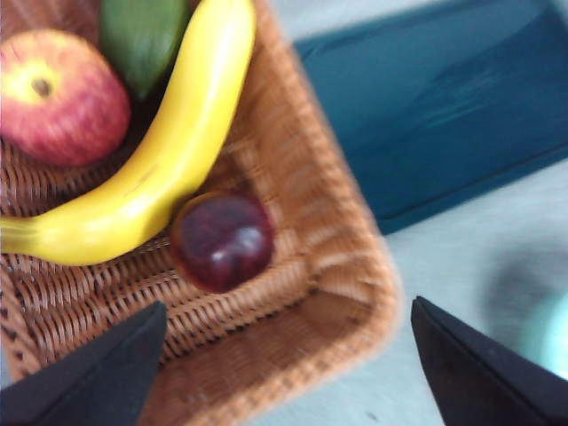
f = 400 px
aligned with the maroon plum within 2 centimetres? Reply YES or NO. NO.
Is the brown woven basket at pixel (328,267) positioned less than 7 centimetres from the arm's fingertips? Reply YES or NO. NO.
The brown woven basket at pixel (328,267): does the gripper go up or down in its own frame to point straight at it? down
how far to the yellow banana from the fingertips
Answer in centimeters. 14.5
